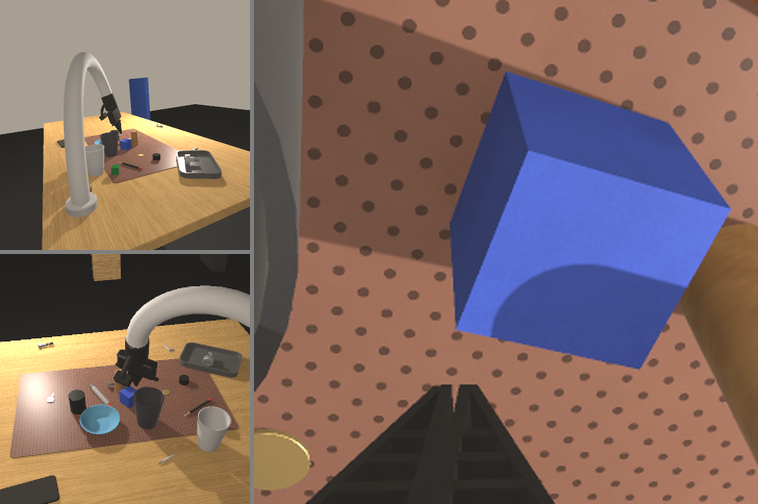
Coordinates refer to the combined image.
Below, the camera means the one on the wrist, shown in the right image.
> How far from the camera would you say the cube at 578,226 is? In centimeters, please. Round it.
15 cm
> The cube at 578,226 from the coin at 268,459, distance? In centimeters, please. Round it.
14 cm
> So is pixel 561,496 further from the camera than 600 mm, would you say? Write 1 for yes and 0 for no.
0
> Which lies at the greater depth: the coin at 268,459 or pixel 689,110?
the coin at 268,459
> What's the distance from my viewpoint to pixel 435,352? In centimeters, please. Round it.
22 cm
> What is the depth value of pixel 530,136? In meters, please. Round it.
0.14 m
